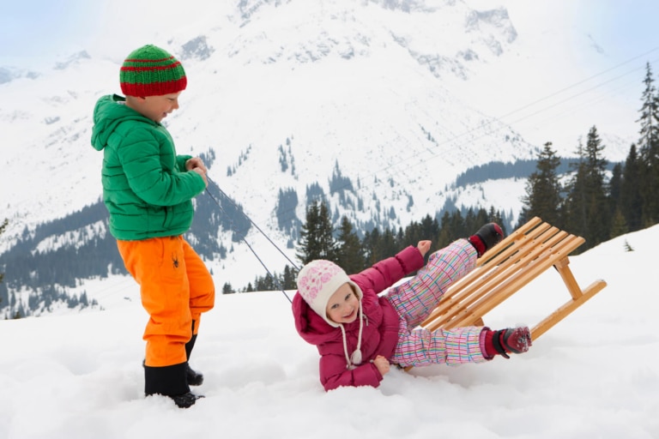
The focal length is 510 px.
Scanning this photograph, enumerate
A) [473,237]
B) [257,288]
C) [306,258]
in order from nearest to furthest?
[473,237] < [306,258] < [257,288]

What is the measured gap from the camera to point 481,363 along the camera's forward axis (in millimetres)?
3502

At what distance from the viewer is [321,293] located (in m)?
3.21

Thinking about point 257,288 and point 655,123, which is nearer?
point 655,123

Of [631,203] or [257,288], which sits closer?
[631,203]

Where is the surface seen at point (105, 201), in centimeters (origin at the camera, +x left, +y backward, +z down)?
(138, -316, -11)

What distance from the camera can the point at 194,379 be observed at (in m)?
3.67

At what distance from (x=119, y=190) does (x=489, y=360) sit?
2.52 meters

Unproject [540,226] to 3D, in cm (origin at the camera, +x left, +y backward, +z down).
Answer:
(-201, -491, 7)

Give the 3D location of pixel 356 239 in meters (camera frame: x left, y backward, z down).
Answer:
(-2.11, -40.12, 1.57)

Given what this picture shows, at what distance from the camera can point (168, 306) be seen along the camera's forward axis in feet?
10.2

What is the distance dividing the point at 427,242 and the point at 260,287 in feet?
189

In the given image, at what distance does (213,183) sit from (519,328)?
221cm

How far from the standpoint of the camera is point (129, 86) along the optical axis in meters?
3.02

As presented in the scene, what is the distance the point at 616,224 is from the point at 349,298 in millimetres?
42343

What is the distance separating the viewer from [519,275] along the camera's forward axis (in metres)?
4.01

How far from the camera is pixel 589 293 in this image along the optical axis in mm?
3758

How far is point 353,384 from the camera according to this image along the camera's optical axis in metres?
3.11

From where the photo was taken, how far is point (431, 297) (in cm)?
385

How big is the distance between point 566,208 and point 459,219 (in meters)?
15.0

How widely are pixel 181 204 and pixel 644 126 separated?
49.6m

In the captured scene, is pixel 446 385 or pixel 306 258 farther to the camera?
pixel 306 258

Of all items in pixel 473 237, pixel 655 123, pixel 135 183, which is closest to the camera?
pixel 135 183
